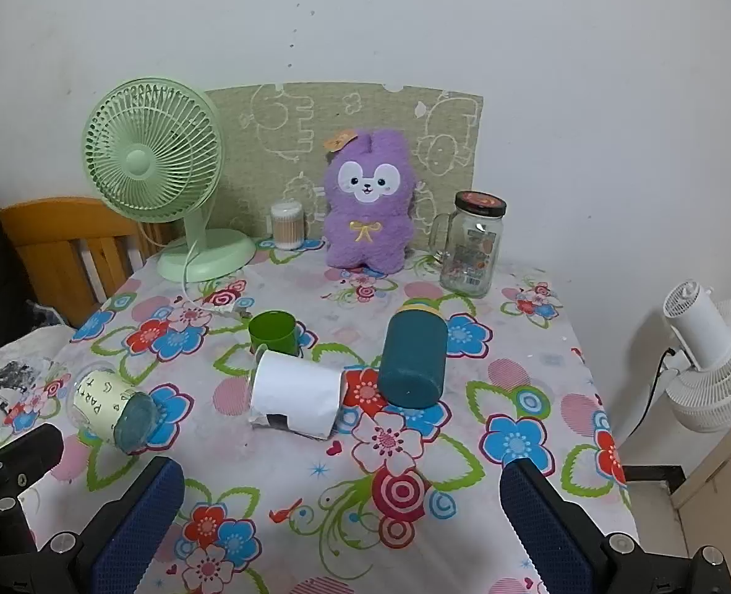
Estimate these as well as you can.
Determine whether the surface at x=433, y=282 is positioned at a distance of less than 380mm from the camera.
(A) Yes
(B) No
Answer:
(B)
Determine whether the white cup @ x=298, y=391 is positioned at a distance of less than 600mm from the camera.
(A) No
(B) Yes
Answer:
(B)
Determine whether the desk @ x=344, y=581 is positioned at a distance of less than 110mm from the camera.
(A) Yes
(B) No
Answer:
(B)
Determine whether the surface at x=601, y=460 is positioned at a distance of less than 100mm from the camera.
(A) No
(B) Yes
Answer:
(A)
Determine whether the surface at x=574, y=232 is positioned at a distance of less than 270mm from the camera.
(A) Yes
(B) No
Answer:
(B)
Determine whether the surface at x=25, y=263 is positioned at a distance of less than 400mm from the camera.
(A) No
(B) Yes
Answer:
(A)
